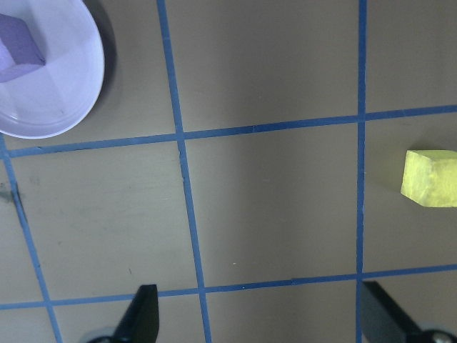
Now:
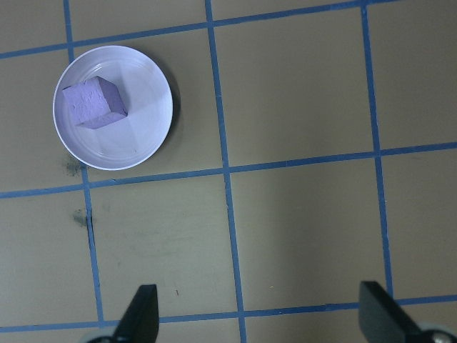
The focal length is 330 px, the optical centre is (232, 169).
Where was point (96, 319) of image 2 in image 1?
[40, 299]
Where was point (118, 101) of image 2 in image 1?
[30, 44]
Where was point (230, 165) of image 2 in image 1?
[185, 130]
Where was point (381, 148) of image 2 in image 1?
[367, 111]
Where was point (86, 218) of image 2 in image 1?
[11, 193]
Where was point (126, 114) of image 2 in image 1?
[43, 62]
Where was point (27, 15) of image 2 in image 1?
out of view
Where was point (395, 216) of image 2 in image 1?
[374, 188]
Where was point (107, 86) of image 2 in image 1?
[9, 24]
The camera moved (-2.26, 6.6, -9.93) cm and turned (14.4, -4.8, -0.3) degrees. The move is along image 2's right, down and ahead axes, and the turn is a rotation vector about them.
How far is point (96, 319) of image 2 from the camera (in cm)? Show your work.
In image 1: (40, 299)
Lens distortion: small
Corrected for the turn = (40, 299) rotated by (-14.4, 4.8, 0.3) degrees = (50, 397)
Disparity in y = 397 - 319 = 78 px
Pixels from centre = 397 - 169 = 228 px
Depth = (focal length * move down - pixels from centre * move ahead) / disparity = (330 * 6.6 - 228 * (-9.93)) / 78 = (2178 - (-2264.04)) / 78 = 4442.04 / 78 = 56.9 cm
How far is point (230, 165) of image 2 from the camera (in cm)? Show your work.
In image 1: (185, 130)
Lens distortion: small
Corrected for the turn = (185, 130) rotated by (-14.4, 4.8, 0.3) degrees = (213, 213)
Disparity in y = 213 - 165 = 48 px
Pixels from centre = 213 - 169 = 44 px
Depth = (focal length * move down - pixels from centre * move ahead) / disparity = (330 * 6.6 - 44 * (-9.93)) / 48 = (2178 - (-436.92)) / 48 = 2614.92 / 48 = 54.5 cm
